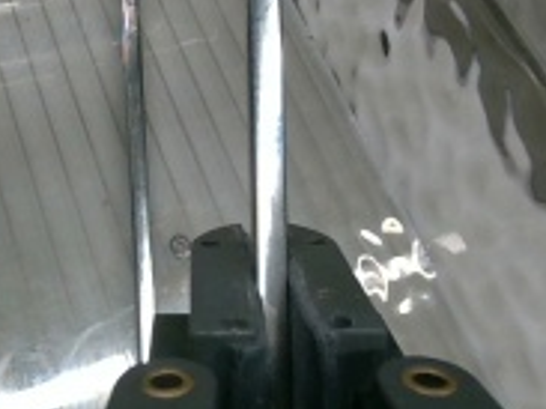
From the camera's viewpoint, the closer of pixel (511, 79) and pixel (213, 7) is pixel (511, 79).
The range from the camera to pixel (177, 105) is 21.8 centimetres.
Looking through the camera, pixel (437, 222) is about 20.1 centimetres away.
The segment joining pixel (437, 222) and pixel (314, 37) has a length of 8.3 centimetres.
The image puts pixel (314, 37) at a depth of 23.9 centimetres.
The real-world distance between pixel (177, 105) and pixel (511, 79) is approximately 10.5 centimetres.
